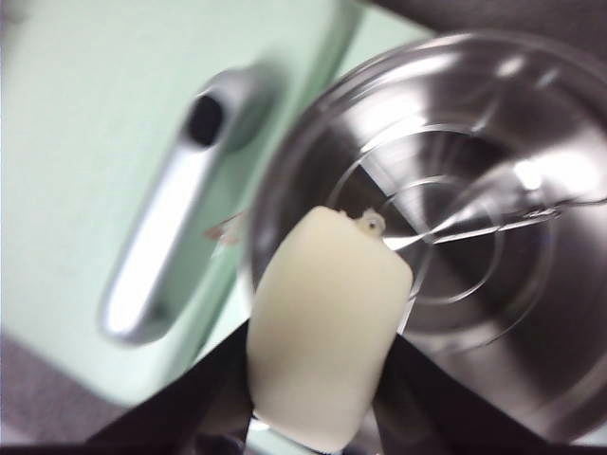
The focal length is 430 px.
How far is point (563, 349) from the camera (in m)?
0.186
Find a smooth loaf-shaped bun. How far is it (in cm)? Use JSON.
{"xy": [332, 296], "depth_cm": 8.9}
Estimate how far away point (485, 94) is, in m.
0.177
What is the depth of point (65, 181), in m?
0.229
